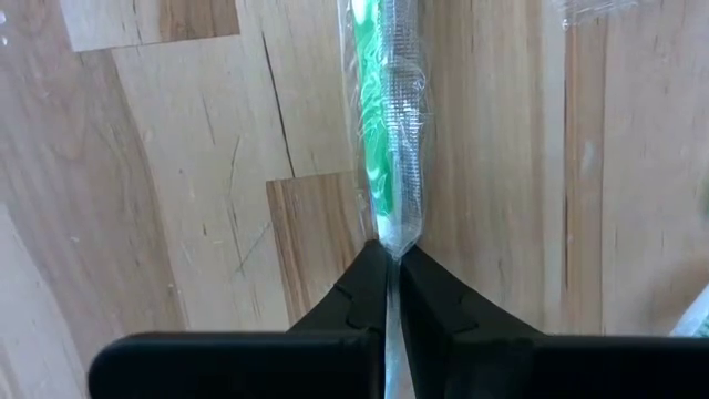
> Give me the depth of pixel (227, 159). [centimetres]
9.9 centimetres.
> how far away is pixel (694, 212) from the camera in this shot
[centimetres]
10.7 centimetres.
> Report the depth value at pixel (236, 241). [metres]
0.104 metres.
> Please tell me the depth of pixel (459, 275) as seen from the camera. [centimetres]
10.9 centimetres.
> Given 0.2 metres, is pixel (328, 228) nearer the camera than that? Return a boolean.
True
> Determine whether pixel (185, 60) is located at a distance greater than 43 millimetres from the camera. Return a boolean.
True
